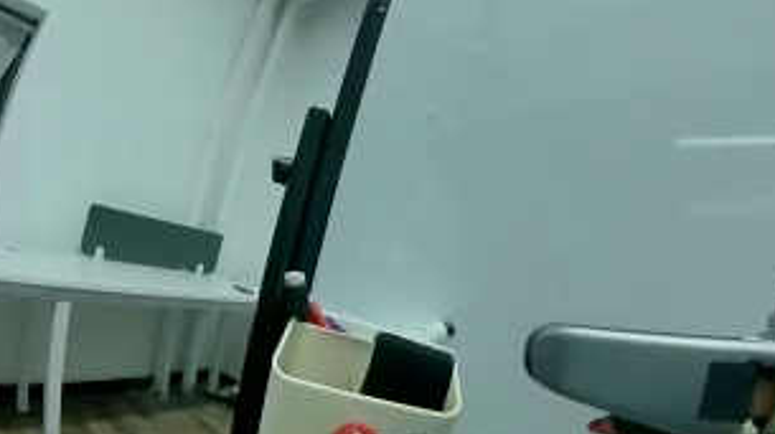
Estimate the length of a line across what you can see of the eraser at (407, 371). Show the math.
Actual size ≈ 5.2 cm
Edge pixels: (371, 361), (449, 384)
Size in pixels = √((449 - 371)² + (384 - 361)²) = 81 px
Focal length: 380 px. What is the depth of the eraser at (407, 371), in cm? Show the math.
Depth = focal length × actual size / size in pixels = 380 × 5.2 / 81 = 24.4 cm
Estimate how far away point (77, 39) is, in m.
1.341
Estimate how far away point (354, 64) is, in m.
0.320
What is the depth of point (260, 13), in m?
2.146
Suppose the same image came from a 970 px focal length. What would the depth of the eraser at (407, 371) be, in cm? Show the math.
Depth = focal length × actual size / size in pixels = 970 × 5.2 / 81 = 62.3 cm
